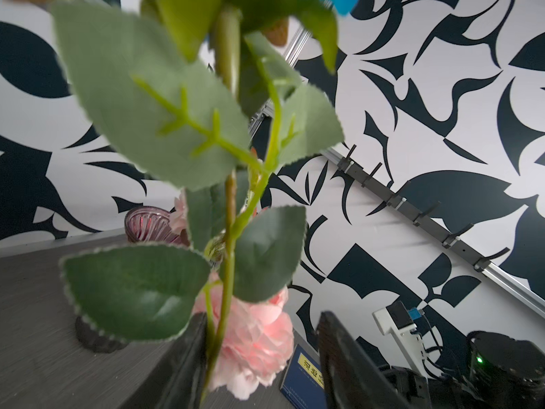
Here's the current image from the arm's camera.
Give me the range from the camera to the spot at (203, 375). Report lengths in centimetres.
9cm
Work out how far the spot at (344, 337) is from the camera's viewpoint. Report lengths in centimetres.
8cm
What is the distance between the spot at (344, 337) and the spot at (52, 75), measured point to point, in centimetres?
48cm
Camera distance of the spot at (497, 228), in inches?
22in
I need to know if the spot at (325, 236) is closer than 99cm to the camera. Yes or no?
yes
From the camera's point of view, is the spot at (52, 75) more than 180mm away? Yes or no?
yes
